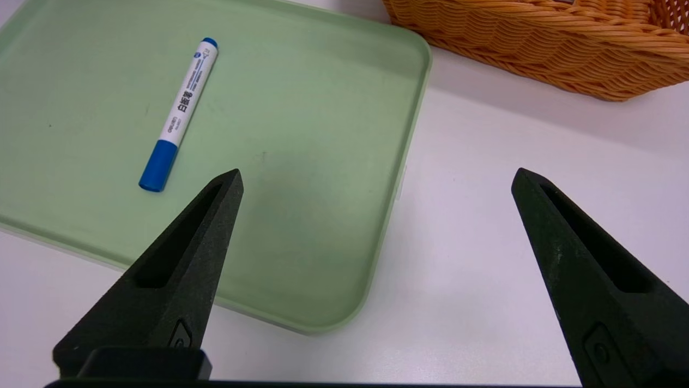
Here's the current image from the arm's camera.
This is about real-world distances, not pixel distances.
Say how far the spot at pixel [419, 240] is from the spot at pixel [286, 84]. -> roughly 17.7 cm
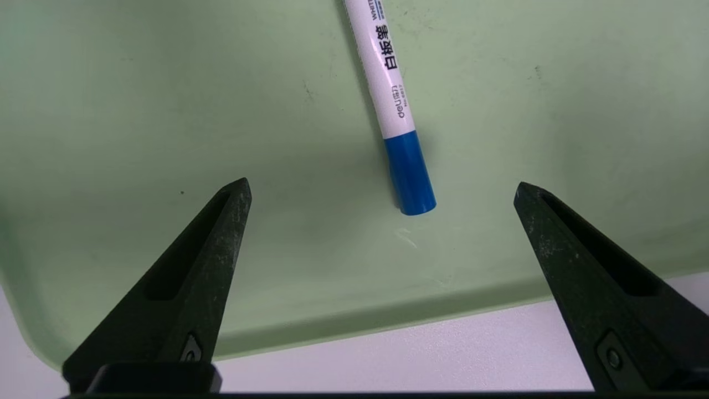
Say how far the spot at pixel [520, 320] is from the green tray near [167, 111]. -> roughly 21.6 cm
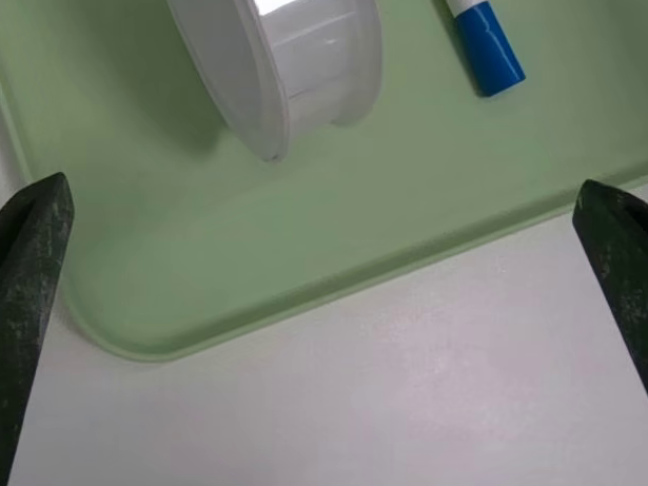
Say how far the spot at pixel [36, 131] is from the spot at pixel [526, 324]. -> roughly 22.2 cm
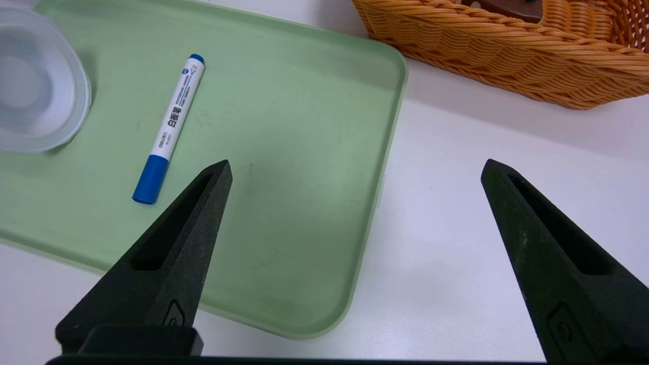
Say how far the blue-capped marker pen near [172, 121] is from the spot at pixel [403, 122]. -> roughly 20.3 cm
